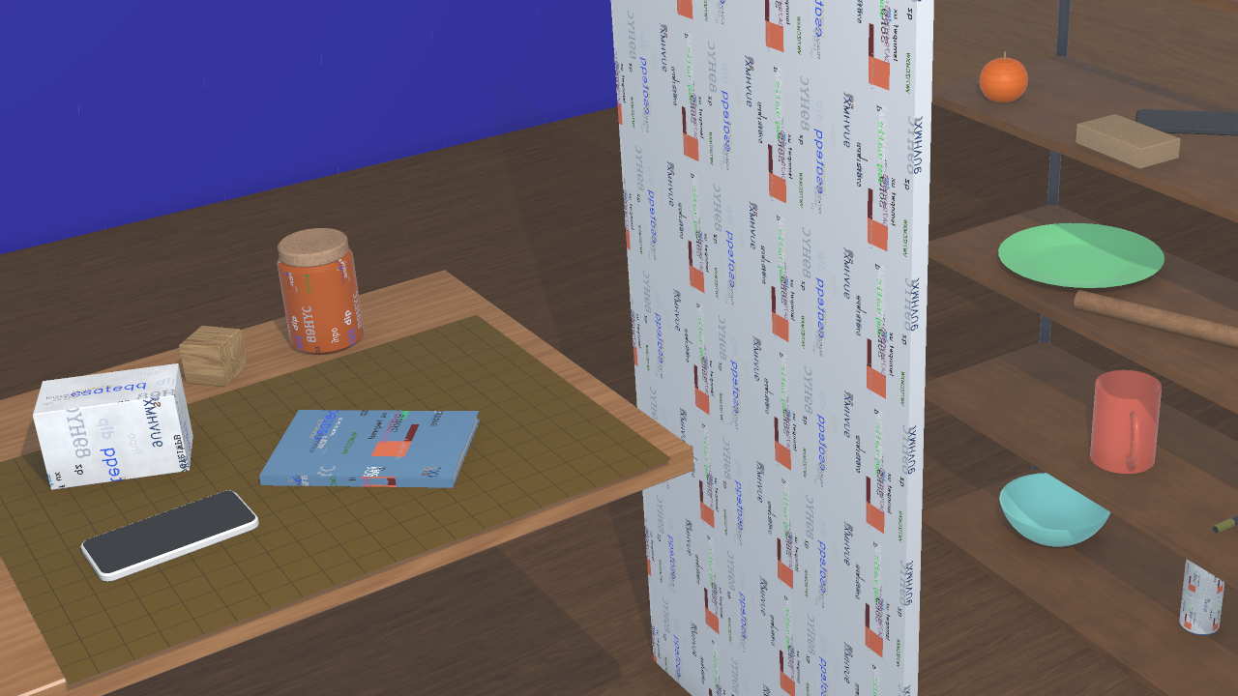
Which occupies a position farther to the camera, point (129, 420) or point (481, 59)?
point (481, 59)

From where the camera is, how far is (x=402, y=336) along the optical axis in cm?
178.8

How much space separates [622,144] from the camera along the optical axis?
201.8cm

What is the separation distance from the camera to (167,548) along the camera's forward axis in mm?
1424

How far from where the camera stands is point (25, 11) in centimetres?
371.2

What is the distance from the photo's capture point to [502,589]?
2550 millimetres

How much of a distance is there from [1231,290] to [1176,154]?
290mm

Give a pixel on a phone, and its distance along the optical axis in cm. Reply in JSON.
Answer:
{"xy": [168, 536], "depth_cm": 144.2}

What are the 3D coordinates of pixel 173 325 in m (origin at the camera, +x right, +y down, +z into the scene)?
(-0.927, -0.047, 3.476)

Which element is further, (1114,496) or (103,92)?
(103,92)

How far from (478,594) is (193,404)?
3.106 feet

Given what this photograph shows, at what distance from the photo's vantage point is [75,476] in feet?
5.04

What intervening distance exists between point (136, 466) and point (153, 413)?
0.06 m

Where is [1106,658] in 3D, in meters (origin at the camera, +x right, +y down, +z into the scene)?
(0.674, 0.430, 2.308)

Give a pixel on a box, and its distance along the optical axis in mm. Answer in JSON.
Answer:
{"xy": [113, 426], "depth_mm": 1523}

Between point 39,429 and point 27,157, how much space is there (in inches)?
99.14

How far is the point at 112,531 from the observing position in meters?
1.45

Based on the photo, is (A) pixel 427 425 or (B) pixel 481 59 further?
(B) pixel 481 59

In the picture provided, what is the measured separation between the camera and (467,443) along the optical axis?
61.66 inches
